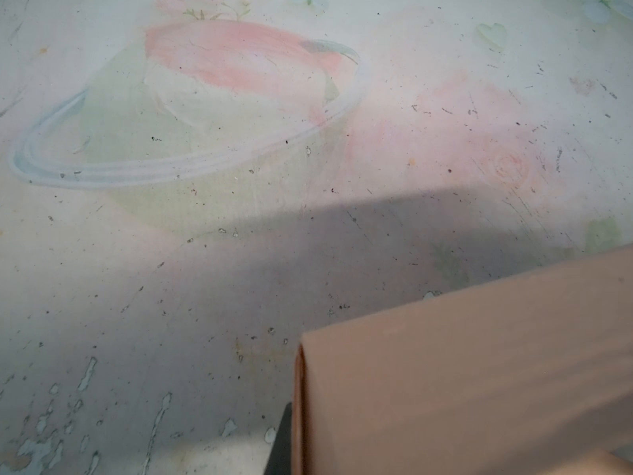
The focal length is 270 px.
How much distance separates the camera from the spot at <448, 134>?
24.3 centimetres

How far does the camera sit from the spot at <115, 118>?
19.2 centimetres

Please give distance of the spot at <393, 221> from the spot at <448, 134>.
10.1 centimetres

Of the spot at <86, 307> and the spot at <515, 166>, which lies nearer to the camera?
The spot at <86, 307>

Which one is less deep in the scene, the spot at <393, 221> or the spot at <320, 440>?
The spot at <320, 440>

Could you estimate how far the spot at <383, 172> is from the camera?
21.7 centimetres

